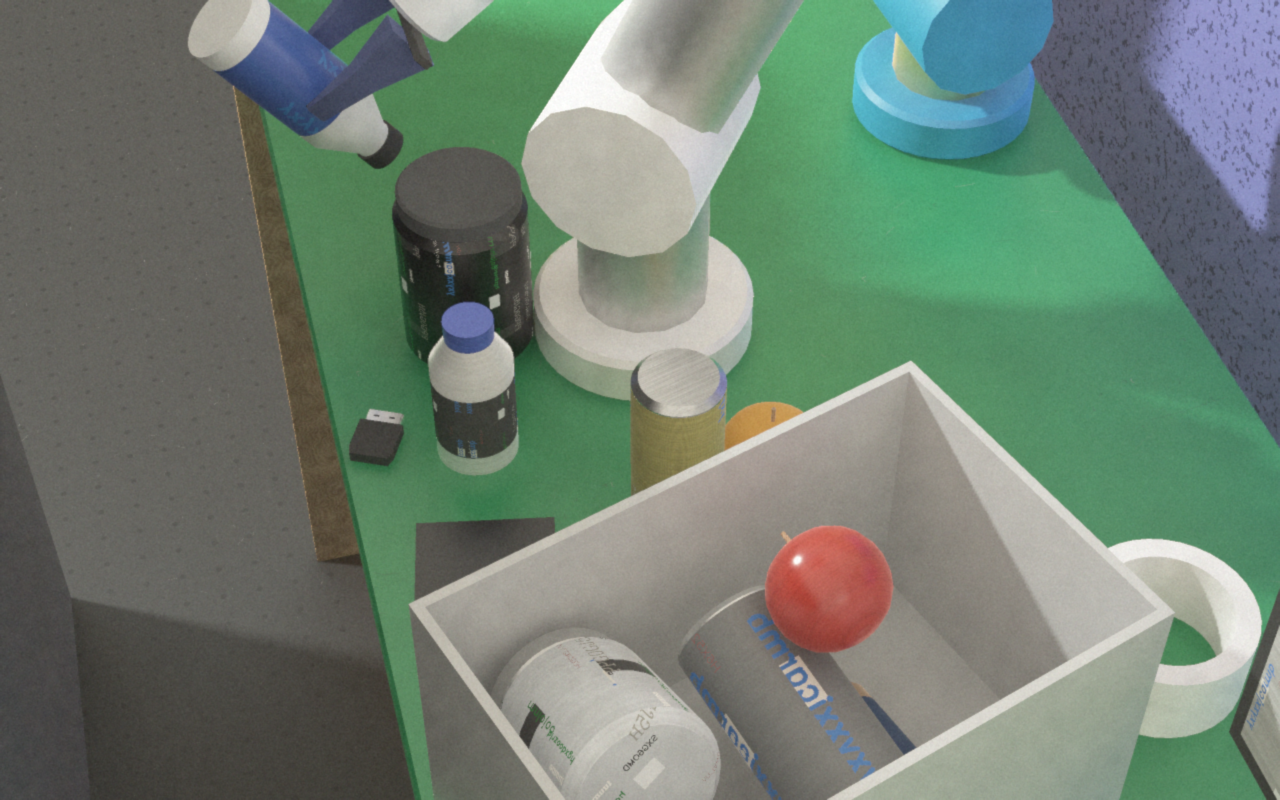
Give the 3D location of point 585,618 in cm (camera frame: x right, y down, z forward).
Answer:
(-2.8, 11.2, 105.1)

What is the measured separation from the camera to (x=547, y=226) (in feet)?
4.646

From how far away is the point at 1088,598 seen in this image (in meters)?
1.015

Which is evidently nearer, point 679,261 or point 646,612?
point 646,612

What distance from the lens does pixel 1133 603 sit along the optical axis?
983 mm

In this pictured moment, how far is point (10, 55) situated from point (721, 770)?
2260mm

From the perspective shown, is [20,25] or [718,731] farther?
[20,25]

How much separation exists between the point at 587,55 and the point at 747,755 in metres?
0.431

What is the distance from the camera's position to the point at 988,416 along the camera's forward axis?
129.0 cm

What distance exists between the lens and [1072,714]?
3.193 feet

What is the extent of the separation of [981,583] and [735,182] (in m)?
0.444

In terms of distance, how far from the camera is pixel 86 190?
2806 mm

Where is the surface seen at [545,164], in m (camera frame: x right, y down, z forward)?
(-0.055, -0.137, 1.195)

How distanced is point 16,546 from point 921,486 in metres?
1.099

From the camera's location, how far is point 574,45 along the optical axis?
1.561 meters

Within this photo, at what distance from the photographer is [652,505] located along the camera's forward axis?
3.352 feet

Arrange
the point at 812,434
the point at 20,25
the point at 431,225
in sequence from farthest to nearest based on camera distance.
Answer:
the point at 20,25, the point at 431,225, the point at 812,434
